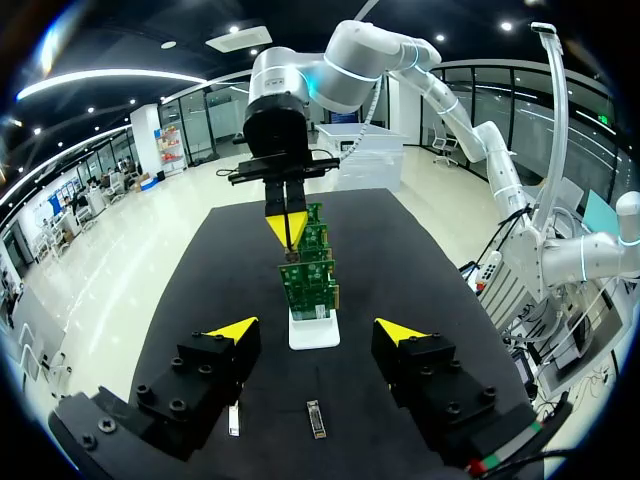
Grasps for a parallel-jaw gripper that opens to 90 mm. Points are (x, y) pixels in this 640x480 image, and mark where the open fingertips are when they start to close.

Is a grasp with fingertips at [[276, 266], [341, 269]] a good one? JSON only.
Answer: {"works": true}

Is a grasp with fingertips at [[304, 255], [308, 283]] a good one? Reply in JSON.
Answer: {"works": true}

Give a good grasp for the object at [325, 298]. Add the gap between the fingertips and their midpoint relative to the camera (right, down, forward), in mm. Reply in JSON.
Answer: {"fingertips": [[269, 272], [343, 264]], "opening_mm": 89, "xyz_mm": [-18, 30, 249]}

